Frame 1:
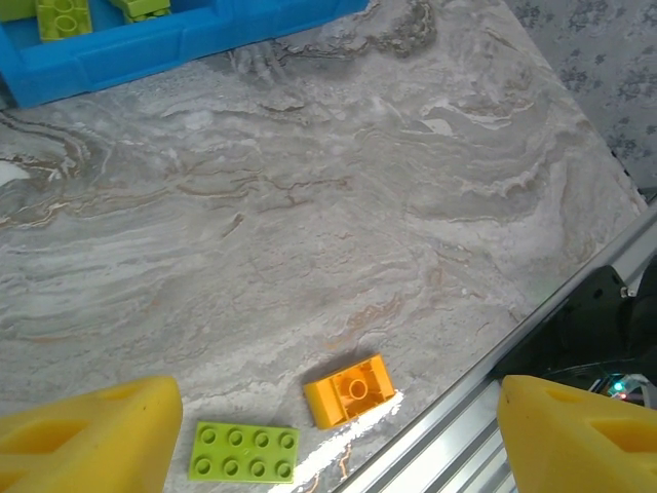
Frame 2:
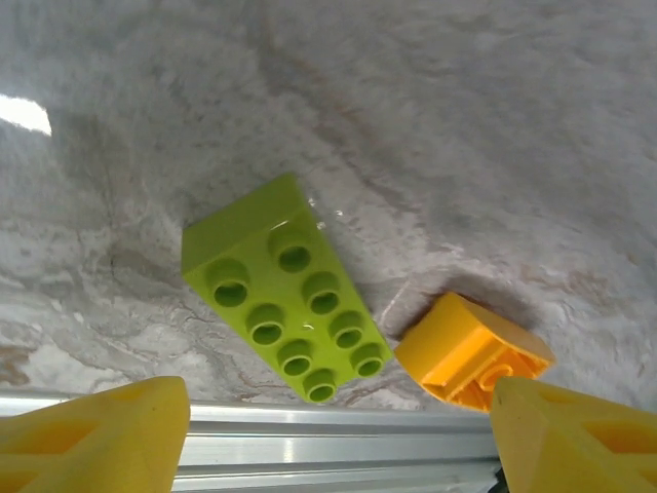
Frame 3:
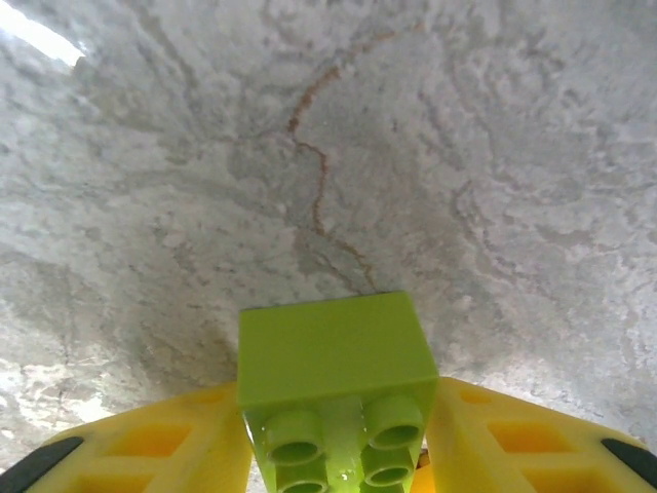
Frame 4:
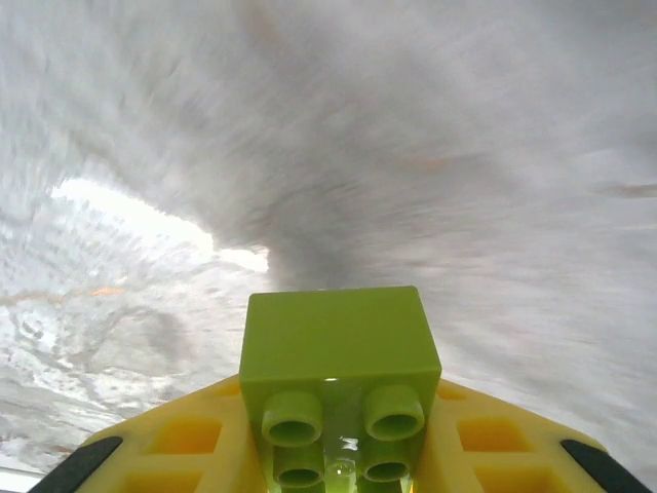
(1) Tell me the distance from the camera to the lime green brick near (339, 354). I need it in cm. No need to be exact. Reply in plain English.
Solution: Maybe 7 centimeters.
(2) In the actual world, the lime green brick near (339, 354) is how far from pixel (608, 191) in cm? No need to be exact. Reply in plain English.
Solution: I'd say 13 centimeters.
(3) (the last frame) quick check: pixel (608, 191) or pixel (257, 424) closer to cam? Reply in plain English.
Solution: Pretty sure it's pixel (257, 424).
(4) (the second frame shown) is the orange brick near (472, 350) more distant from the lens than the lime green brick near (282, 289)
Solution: yes
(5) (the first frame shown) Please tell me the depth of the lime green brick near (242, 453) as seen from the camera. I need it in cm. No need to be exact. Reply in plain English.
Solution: It's roughly 24 centimeters from the lens.
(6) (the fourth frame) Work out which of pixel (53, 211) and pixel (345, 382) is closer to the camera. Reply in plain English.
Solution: Pixel (345, 382), it seems.
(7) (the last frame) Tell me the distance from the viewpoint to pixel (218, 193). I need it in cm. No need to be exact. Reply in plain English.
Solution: Depth: 12 centimeters.
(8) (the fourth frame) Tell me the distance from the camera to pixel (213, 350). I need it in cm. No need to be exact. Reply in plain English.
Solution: I'd say 14 centimeters.
